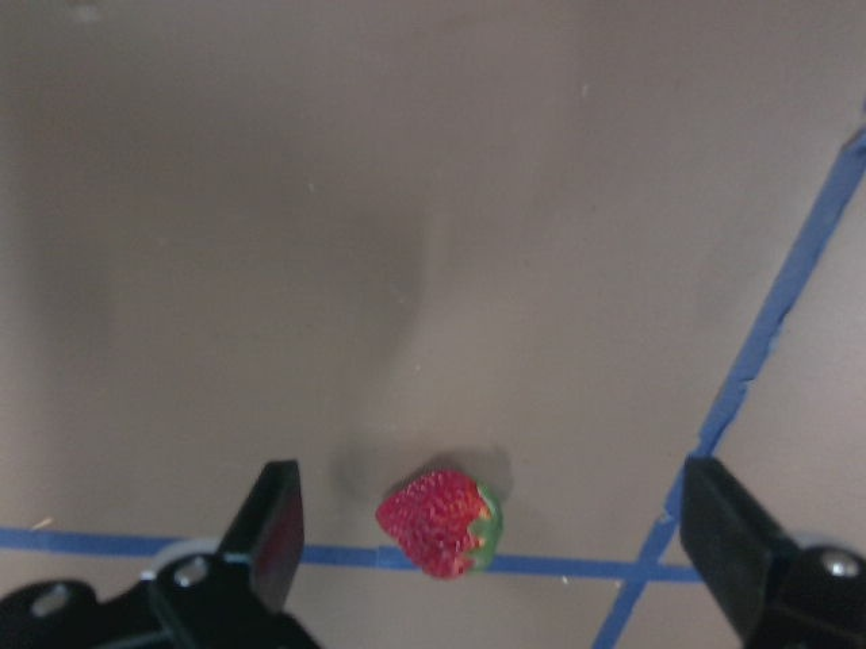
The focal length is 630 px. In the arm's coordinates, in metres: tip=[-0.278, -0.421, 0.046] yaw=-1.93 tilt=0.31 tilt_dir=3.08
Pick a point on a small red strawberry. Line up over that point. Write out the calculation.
Small red strawberry: pixel (443, 519)
Going straight down, the gripper lands at: (468, 374)
Gap right in the image ≈ -0.011 m
Gap up in the image ≈ -0.042 m
Image right, in the arm's axes = (cos(yaw), sin(yaw)) = (cos(-1.93), sin(-1.93)) = (-0.352, -0.936)
Image up, in the arm's axes = (-sin(yaw), cos(yaw)) = (0.936, -0.352)
Move = gap right × image right + gap up × image up = -0.011 × (-0.352, -0.936) + (-0.042) × (0.936, -0.352) = (-0.035, 0.025) m
Goal = tip + move = (-0.278, -0.421) + (-0.035, 0.025) = (-0.313, -0.396) m
Distance to move = √((-0.035)² + 0.025²) = 0.043 m
Lined up before moving (within 0.02 m)? 0.043 ≥ 0.02, so no
